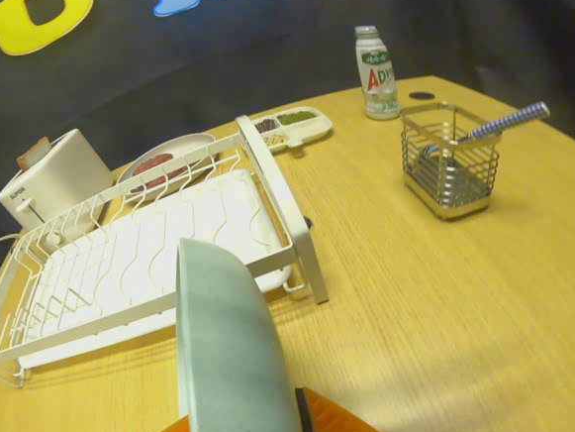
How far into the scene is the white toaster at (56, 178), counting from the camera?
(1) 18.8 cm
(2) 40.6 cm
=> 2
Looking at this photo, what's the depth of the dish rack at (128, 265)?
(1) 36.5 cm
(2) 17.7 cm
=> 1
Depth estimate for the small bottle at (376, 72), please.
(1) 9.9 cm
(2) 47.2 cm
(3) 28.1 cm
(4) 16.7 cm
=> 2
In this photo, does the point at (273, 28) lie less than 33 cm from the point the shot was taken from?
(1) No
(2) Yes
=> 1
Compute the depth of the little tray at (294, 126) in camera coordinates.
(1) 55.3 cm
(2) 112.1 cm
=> 1
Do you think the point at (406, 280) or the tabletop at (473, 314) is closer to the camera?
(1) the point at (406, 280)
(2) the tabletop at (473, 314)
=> 2
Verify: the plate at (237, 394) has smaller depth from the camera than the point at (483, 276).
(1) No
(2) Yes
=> 2
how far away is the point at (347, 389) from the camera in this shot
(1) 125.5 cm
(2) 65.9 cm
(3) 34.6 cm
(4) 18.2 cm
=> 4
